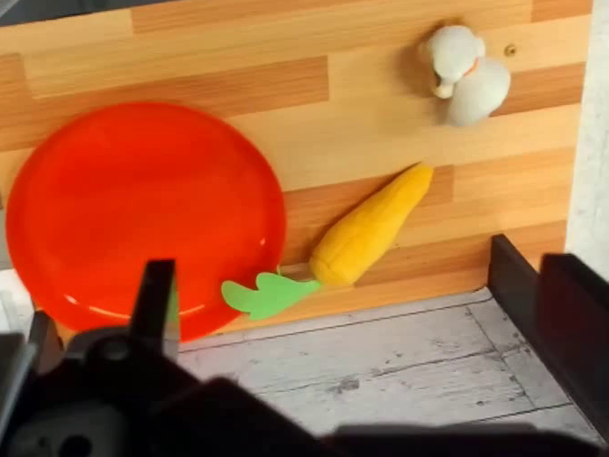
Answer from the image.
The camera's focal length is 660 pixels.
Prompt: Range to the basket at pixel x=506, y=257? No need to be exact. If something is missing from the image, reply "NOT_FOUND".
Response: NOT_FOUND

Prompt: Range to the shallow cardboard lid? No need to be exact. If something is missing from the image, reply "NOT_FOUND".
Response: NOT_FOUND

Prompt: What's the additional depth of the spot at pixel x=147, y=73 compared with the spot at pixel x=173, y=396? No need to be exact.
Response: 31 centimeters

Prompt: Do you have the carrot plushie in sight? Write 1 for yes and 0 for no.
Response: 1

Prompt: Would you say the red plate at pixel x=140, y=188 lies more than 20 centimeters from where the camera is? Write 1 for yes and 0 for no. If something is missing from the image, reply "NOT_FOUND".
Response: 1

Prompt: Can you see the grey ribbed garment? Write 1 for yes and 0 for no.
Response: 0

